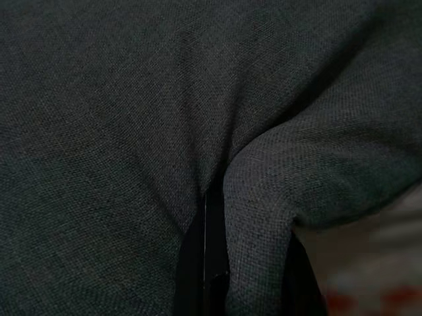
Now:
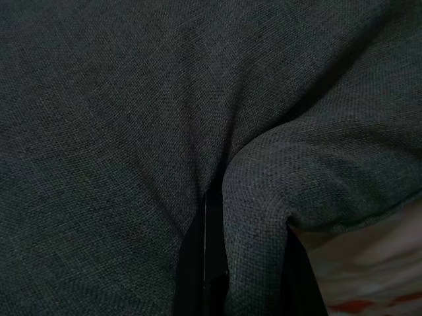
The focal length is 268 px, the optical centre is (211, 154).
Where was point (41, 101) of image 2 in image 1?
moved
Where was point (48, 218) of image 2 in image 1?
moved
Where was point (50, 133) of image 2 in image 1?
moved
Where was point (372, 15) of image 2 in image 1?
moved
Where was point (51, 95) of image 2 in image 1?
moved
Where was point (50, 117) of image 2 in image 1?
moved
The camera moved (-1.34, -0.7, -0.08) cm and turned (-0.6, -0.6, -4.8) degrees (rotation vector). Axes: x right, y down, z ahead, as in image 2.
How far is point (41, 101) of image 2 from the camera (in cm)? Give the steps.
Match in image 1: it moved, so can't triangulate
Depth by eye ≈ 8.7 cm
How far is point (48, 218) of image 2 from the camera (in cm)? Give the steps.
Match in image 1: it moved, so can't triangulate
Depth by eye ≈ 7.7 cm
